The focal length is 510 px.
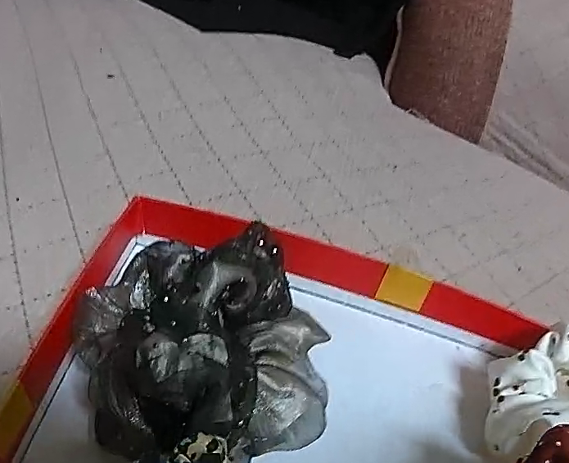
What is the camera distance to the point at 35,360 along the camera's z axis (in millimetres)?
158

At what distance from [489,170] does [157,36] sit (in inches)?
13.08

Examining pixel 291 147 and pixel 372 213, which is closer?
pixel 372 213

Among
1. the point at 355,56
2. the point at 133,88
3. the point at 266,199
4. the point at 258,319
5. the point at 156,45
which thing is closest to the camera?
the point at 258,319

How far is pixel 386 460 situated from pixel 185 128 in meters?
0.260

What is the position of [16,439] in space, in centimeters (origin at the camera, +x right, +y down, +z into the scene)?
(-9.2, 7.0, 14.6)

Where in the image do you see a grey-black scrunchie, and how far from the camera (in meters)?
(198, 349), 0.150 meters

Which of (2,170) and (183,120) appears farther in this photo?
(183,120)

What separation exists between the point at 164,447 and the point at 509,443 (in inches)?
5.74

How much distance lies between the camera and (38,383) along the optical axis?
6.30 inches

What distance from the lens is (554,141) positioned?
0.484 m

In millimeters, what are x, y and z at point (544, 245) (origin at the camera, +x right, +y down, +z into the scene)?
(208, 1, 366)

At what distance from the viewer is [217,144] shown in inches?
13.61

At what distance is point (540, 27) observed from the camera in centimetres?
45.2

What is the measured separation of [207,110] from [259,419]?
27.3 cm

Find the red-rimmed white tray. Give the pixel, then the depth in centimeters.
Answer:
[20, 393], 14.8 centimeters

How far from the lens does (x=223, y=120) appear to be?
1.219 ft

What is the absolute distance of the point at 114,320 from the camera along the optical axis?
165 mm

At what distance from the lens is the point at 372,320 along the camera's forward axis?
244 millimetres
